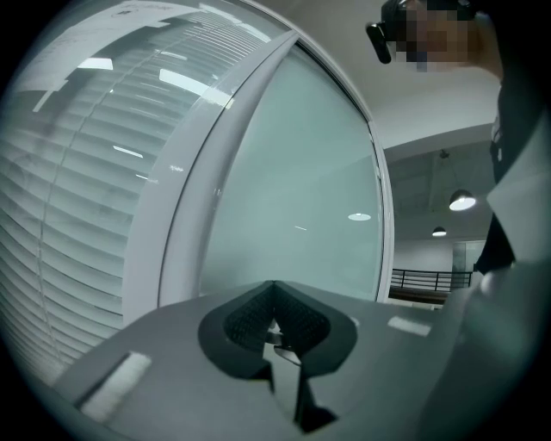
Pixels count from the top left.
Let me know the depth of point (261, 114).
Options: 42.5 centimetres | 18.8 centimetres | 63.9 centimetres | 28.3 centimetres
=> 18.8 centimetres
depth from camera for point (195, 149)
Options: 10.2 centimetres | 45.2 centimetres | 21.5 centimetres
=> 10.2 centimetres
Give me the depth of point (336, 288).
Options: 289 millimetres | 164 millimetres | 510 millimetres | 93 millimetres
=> 289 millimetres
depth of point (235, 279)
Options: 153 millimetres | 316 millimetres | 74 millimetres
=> 153 millimetres
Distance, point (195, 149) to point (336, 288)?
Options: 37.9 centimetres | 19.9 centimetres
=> 37.9 centimetres
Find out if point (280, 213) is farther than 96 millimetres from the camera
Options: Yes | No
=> Yes
